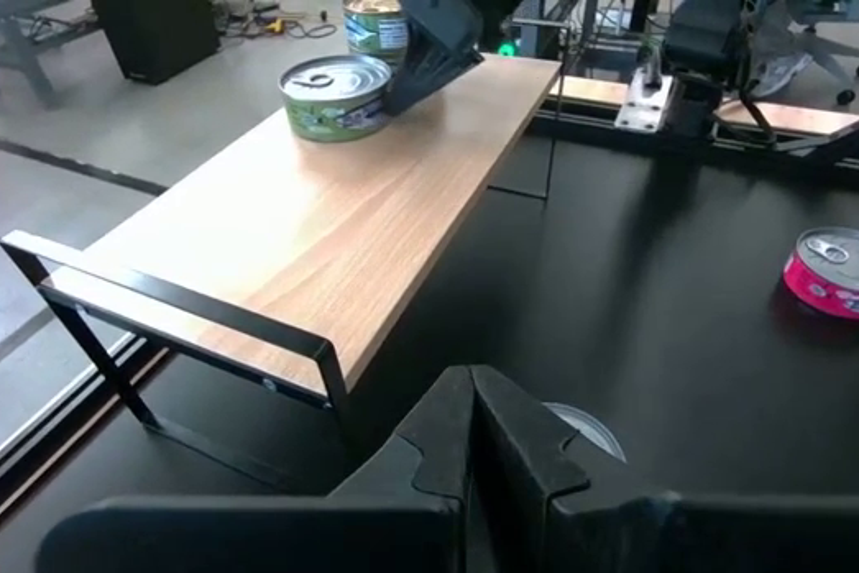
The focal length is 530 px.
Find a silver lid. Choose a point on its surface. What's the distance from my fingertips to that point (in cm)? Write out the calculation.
Where the fingertips would meet: pixel (474, 393), depth ≈ 11.0 cm
Silver lid: pixel (335, 96), depth ≈ 38.1 cm
Ahead = object depth - fingertip depth = 38.1 - 11.0 = 27.1 cm
Right of the fingertips ≈ -7.4 cm
Down from the fingertips ≈ -16.5 cm
Distance = √(ahead² + right² + down²) = √(27.1² + (-7.4)² + (-16.5)²) = 32.6 cm
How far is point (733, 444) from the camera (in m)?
0.359
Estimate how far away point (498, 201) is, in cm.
57.8
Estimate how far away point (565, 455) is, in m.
0.068
